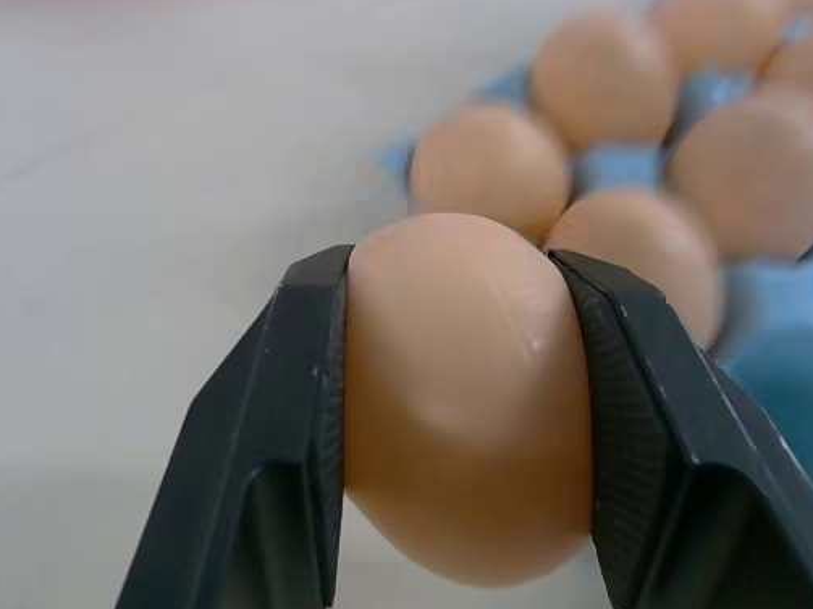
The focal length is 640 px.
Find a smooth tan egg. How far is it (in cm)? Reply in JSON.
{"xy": [467, 396], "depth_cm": 7.5}
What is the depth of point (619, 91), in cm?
16.7
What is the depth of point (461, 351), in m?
0.076
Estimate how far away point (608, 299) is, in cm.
7.7
